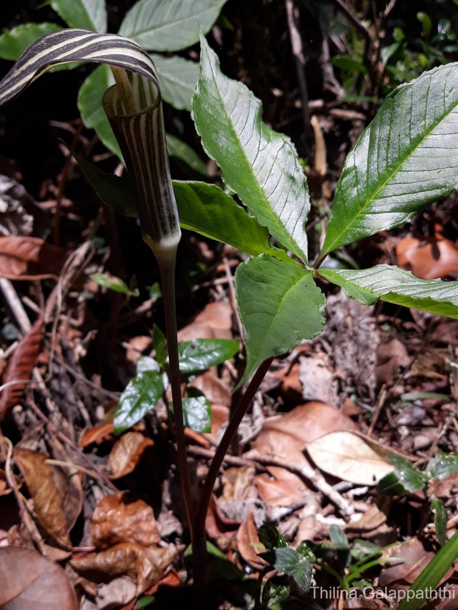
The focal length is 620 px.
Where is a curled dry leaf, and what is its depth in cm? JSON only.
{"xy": [127, 564], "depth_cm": 44.3}
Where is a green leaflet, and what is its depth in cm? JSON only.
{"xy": [251, 154], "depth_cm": 32.7}
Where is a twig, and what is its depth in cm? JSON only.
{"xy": [307, 476], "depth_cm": 50.0}
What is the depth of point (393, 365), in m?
0.57
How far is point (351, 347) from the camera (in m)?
0.60
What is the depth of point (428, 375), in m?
0.57
